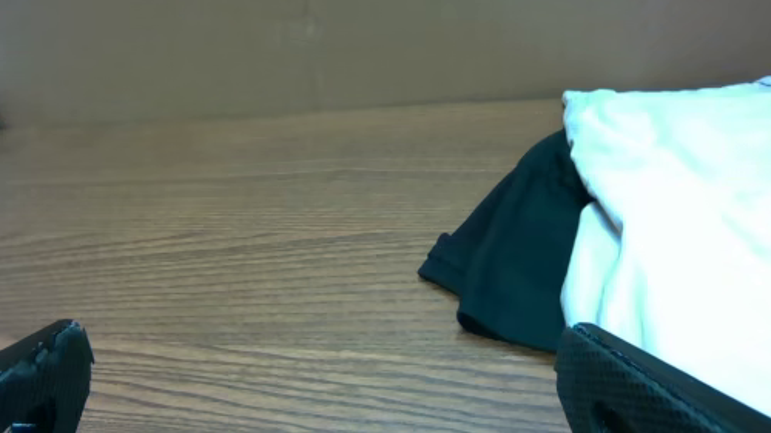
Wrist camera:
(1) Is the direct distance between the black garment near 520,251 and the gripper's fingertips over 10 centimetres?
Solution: Yes
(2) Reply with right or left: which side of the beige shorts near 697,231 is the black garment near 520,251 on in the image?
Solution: Left
